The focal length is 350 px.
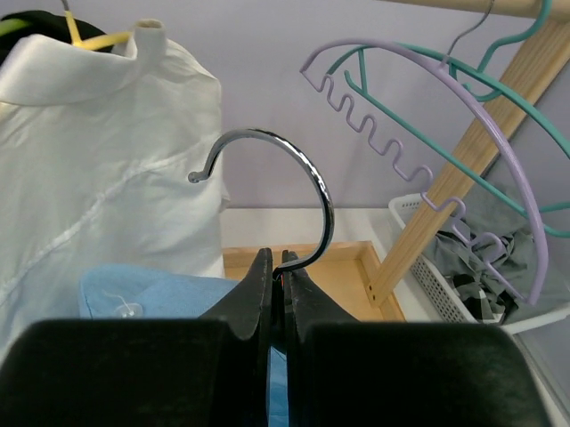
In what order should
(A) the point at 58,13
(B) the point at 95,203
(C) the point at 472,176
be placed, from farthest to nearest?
(A) the point at 58,13 > (C) the point at 472,176 > (B) the point at 95,203

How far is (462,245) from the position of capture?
2.186 ft

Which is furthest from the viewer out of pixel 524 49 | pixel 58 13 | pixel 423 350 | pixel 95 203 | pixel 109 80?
pixel 58 13

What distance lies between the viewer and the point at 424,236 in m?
0.533

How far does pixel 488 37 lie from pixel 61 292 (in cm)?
76.9

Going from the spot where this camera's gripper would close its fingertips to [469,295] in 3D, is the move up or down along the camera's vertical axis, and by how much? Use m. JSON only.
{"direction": "down", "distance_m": 0.122}

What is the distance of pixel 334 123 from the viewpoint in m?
0.721

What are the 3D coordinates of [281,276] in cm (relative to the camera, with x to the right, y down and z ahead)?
(-0.1, 1.9, 11.4)

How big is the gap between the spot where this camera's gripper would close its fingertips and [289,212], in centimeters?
72.4

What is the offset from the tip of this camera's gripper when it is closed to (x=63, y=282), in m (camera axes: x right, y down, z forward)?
(-0.171, 0.032, 0.118)

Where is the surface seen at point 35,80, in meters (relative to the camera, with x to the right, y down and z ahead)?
(-0.159, -0.086, 0.217)

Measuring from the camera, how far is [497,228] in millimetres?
690

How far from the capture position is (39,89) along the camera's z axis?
223mm

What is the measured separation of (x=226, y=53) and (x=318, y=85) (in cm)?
17.8

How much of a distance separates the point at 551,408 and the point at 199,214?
0.705m

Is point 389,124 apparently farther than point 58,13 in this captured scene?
Yes

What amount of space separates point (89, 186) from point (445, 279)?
24.13 inches

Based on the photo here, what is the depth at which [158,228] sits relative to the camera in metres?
0.400

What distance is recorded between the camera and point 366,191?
88.8 centimetres

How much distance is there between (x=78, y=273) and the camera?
0.935 ft

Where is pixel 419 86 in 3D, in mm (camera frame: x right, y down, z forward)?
(267, -261, 690)

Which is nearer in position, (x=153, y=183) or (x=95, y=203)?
(x=95, y=203)

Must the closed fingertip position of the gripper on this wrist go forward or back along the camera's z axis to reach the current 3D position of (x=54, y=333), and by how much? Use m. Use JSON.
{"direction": "back", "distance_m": 0.115}

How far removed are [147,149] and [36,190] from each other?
0.130 meters

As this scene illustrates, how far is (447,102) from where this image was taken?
0.728 m

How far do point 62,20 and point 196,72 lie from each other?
14.4cm
